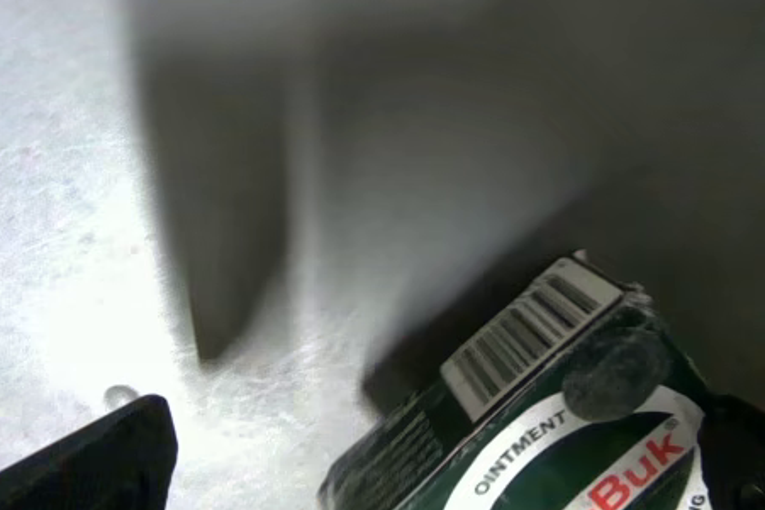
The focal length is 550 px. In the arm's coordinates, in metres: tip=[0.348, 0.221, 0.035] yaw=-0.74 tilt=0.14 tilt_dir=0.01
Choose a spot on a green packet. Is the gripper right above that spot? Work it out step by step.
Green packet: at (540, 446)
Spot straight below the gripper: (428, 429)
Offset right in the image ≈ 0.016 m
Offset up in the image ≈ 0.005 m, ignoring height (the point only appears below the landing spot because of the viewpoint)
Image right, in the arm's axes = (cos(yaw), sin(yaw)) = (cos(-0.74), sin(-0.74)) = (0.738, -0.674)
Image up, in the arm's axes = (-sin(yaw), cos(yaw)) = (0.674, 0.738)
Move = offset right · image right + offset up · image up = 0.016 · (0.738, -0.674) + 0.005 · (0.674, 0.738) = (0.015, -0.007) m
Target = tip + move = (0.348, 0.221) + (0.015, -0.007) = (0.363, 0.214) m
Distance to move = √(0.015² + (-0.007)²) = 0.017 m
Lined up (within 0.02 m)? 0.017 < 0.02, so yes
